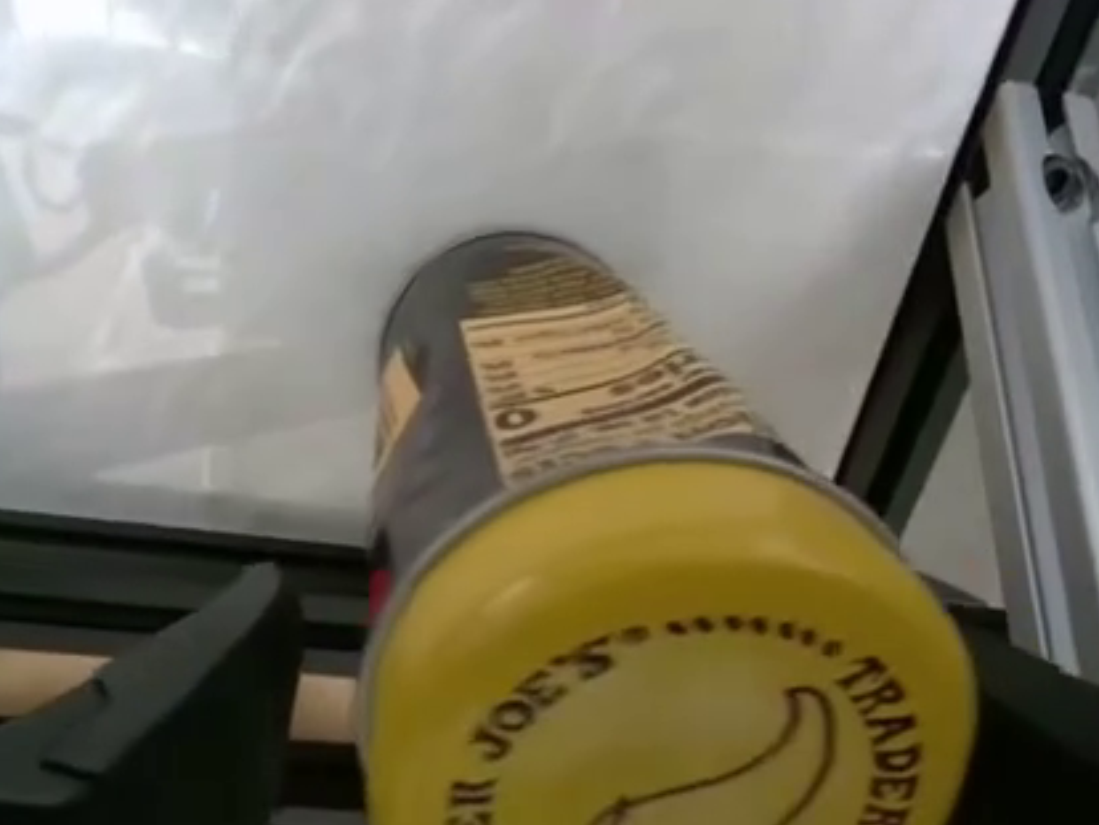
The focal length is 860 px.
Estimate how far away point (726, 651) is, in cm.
6.2
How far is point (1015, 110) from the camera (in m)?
0.136
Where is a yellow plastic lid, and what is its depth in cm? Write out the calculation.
Location: (670, 744)
Edge pixels: (367, 696), (972, 696)
Size in pixels = 972 - 367 = 605 px
Real size ≈ 4.6 cm
Depth = focal length × real size / size in pixels = 860 × 4.6 / 605 = 6.5 cm
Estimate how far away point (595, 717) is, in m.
0.064
